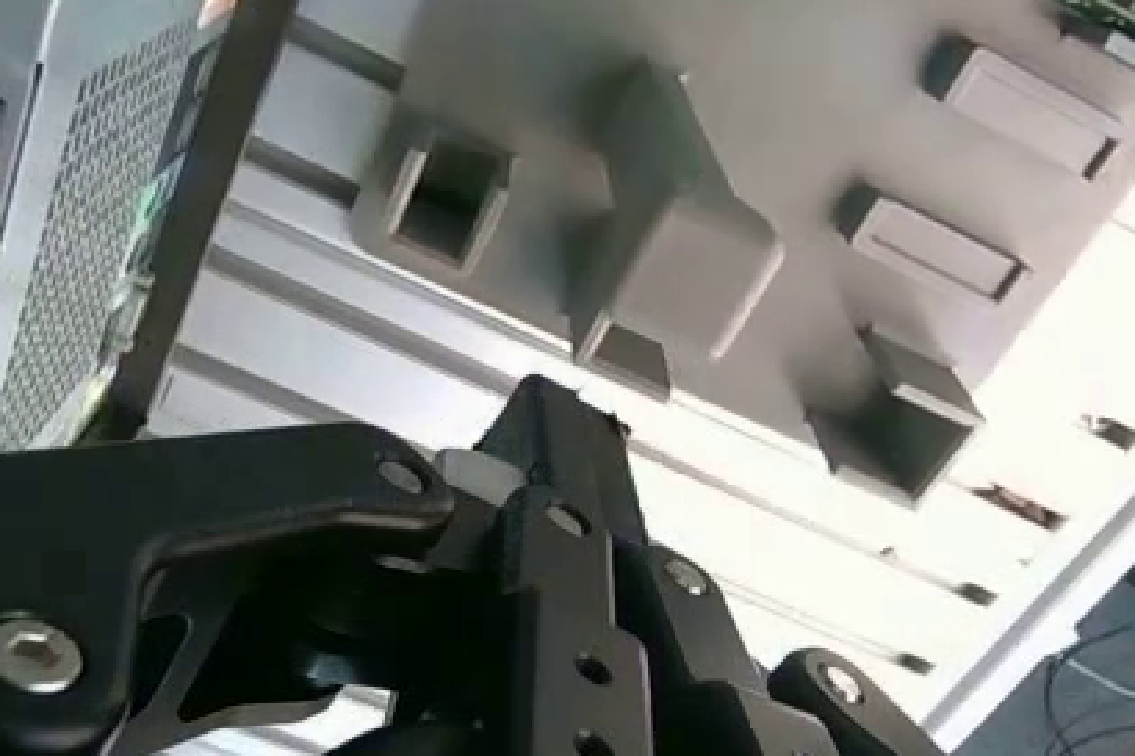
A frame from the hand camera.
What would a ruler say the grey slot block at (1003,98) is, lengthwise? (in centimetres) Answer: I'd guess 5.9 cm.
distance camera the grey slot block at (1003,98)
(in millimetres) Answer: 314 mm from the camera.
